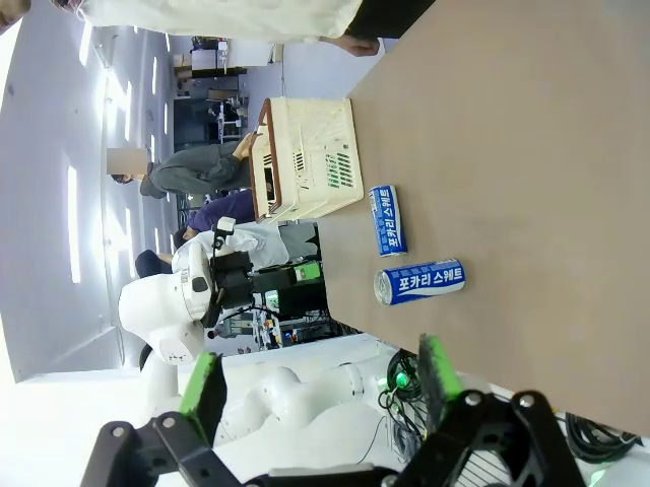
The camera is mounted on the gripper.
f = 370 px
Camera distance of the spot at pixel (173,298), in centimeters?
54cm

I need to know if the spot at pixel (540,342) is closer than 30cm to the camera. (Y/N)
N

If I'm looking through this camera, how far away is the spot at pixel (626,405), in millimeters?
258mm

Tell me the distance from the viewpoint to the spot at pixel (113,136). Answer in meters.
3.88m

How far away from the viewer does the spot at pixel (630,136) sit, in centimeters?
24cm

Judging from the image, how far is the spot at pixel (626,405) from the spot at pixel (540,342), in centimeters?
14cm

